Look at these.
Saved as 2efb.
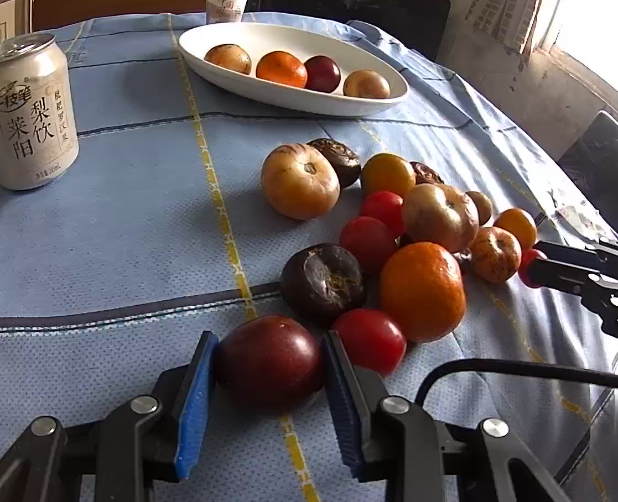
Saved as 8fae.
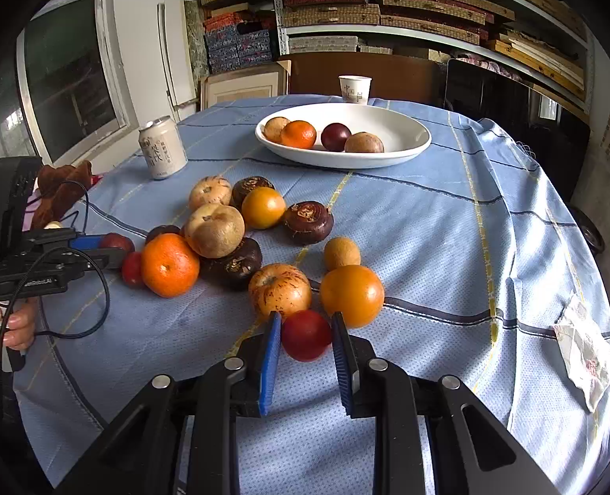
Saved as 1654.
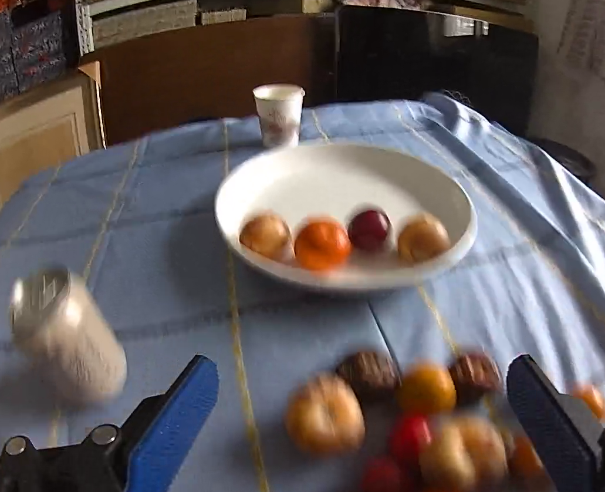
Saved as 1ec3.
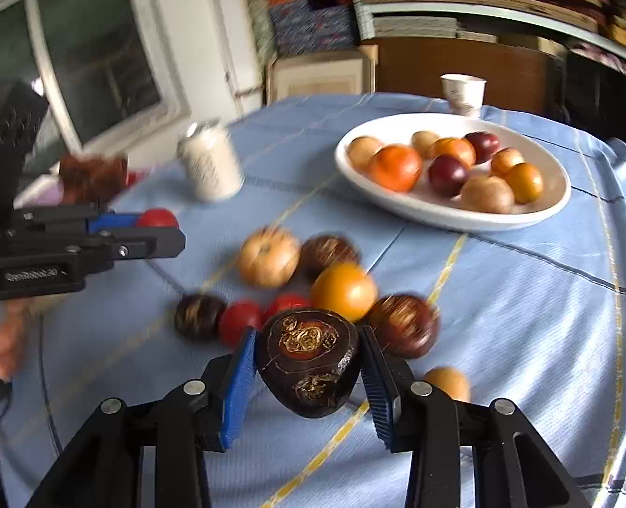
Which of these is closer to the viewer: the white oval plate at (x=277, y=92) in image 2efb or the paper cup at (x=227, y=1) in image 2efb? The white oval plate, by the look of it.
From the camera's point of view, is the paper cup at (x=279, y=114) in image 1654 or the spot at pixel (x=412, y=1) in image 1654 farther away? The spot at pixel (x=412, y=1) in image 1654 sits farther back.
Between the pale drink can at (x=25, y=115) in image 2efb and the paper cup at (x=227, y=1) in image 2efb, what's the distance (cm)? I get 41.3 cm.
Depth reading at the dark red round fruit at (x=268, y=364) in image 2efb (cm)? That's 10.2 cm.
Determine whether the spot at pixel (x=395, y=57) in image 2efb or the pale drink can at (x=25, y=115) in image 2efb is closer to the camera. It looks like the pale drink can at (x=25, y=115) in image 2efb is nearer.
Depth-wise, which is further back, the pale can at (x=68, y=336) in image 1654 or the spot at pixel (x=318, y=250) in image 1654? The spot at pixel (x=318, y=250) in image 1654 is deeper.
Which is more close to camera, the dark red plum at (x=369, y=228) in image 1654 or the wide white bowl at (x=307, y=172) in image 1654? Pretty sure it's the dark red plum.
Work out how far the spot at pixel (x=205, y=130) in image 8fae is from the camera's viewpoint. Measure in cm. 47.4 cm.
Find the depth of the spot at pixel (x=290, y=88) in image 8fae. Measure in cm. Depth: 121.7 cm.
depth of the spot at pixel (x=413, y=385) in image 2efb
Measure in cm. It's 14.6 cm away.
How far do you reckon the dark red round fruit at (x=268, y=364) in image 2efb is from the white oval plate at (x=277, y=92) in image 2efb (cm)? About 21.8 cm, straight-line.
